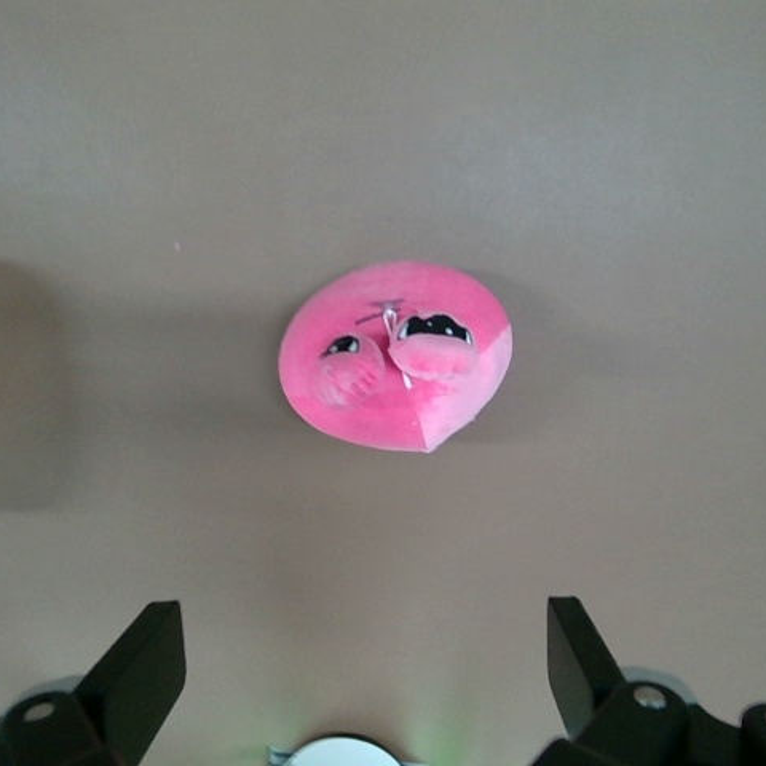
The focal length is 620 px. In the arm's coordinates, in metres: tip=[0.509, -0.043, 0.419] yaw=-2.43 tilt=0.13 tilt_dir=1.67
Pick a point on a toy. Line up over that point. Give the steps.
Toy: at (394, 355)
Where the gripper would land: (417, 386)
Gap right in the picture ≈ -0.014 m
Gap up in the picture ≈ 0.025 m
Picture right, in the arm's axes = (cos(yaw), sin(yaw)) = (cos(-2.43), sin(-2.43)) = (-0.757, -0.653)
Picture up, in the arm's axes = (-sin(yaw), cos(yaw)) = (0.653, -0.757)
Move = gap right × picture right + gap up × picture up = -0.014 × (-0.757, -0.653) + 0.025 × (0.653, -0.757) = (0.027, -0.010) m
New position = tip + move = (0.509, -0.043) + (0.027, -0.010) = (0.536, -0.053) m
Length of the move = √(0.027² + (-0.010)²) = 0.029 m
Lined up before the move (within 0.02 m)? 0.029 ≥ 0.02, so no
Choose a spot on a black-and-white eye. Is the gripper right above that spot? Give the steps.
Black-and-white eye: at (420, 326)
Where the gripper would land: (417, 386)
Gap right in the picture ≈ 0.003 m
Gap up in the picture ≈ 0.041 m
Picture right, in the arm's axes = (cos(yaw), sin(yaw)) = (cos(-2.43), sin(-2.43)) = (-0.757, -0.653)
Picture up, in the arm's axes = (-sin(yaw), cos(yaw)) = (0.653, -0.757)
Move = gap right × picture right + gap up × picture up = 0.003 × (-0.757, -0.653) + 0.041 × (0.653, -0.757) = (0.025, -0.033) m
New position = tip + move = (0.509, -0.043) + (0.025, -0.033) = (0.534, -0.076) m
Length of the move = √(0.025² + (-0.033)²) = 0.041 m
Lined up (within 0.02 m)? 0.041 ≥ 0.02, so no
